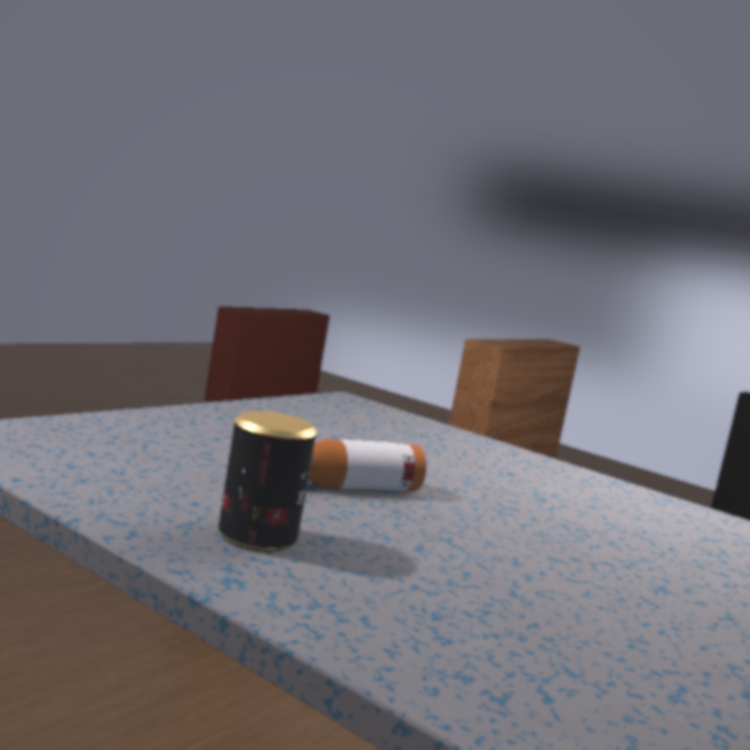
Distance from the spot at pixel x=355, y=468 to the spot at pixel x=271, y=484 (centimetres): 23 cm
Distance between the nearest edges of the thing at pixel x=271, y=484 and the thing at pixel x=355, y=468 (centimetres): 12 cm
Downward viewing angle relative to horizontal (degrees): 9°
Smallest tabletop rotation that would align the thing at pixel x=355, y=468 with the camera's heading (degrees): 63°
